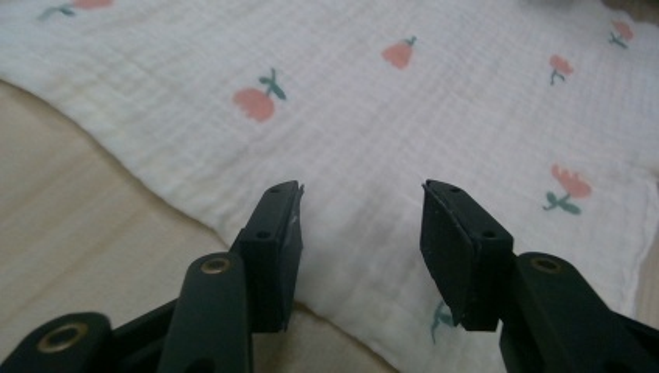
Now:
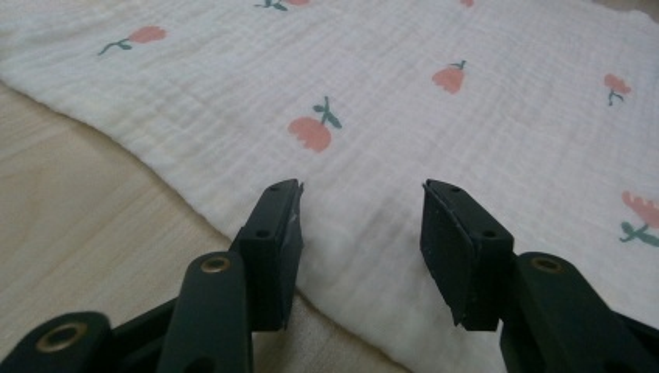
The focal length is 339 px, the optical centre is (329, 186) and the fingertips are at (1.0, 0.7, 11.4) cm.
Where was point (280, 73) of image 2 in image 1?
[229, 45]
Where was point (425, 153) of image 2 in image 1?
[366, 125]
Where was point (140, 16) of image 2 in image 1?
out of view
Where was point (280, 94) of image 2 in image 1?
[227, 65]
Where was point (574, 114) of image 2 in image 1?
[516, 91]
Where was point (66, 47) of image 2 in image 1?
[5, 11]
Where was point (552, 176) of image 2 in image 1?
[488, 149]
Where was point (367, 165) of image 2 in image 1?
[308, 135]
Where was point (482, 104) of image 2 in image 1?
[427, 80]
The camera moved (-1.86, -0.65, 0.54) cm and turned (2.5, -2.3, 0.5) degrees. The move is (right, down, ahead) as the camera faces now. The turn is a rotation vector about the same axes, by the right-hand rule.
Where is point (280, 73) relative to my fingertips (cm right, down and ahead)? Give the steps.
Match in image 1: (229, 45)
Lens distortion: small
Corrected for the turn = (229, 45) rotated by (-2.5, 2.3, -0.5) degrees = (244, 64)
Disparity in x = 244 - 280 = -36 px
Pixels from centre = 244 - 329 = -85 px
Depth = (focal length · move right - pixels from centre · move ahead) / disparity = (339 · (-1.86) - (-85) · 0.54) / (-36) = (-630.54 - (-45.9)) / (-36) = -584.64 / (-36) = 16.2 cm
Right of the camera = (x - centre x) · depth / focal length = (280 - 329) · 16.2 / 339 = -2.3 cm
Down from the camera = (y - centre y) · depth / focal length = (73 - 186) · 16.2 / 339 = -5.4 cm
From the fingertips = (right, down, depth) - fingertips = (-2.3, -5.4, 16.2) - (1.0, 0.7, 11.4) = (-3.3, -6.1, 4.8) cm
Between the fingers? no
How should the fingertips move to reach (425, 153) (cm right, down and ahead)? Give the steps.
Match in image 1: (366, 125)
Lens distortion: small
Corrected for the turn = (366, 125) rotated by (-2.5, 2.3, -0.5) degrees = (379, 140)
Disparity in x = 379 - 425 = -46 px
Pixels from centre = 379 - 329 = 50 px
Depth = (focal length · move right - pixels from centre · move ahead) / disparity = (339 · (-1.86) - 50 · 0.54) / (-46) = (-630.54 - 27) / (-46) = -657.54 / (-46) = 14.3 cm
Right of the camera = (x - centre x) · depth / focal length = (425 - 329) · 14.3 / 339 = 4.0 cm
Down from the camera = (y - centre y) · depth / focal length = (153 - 186) · 14.3 / 339 = -1.4 cm
From the fingertips = (right, down, depth) - fingertips = (4.0, -1.4, 14.3) - (1.0, 0.7, 11.4) = (3.0, -2.1, 2.9) cm
Between the fingers? no
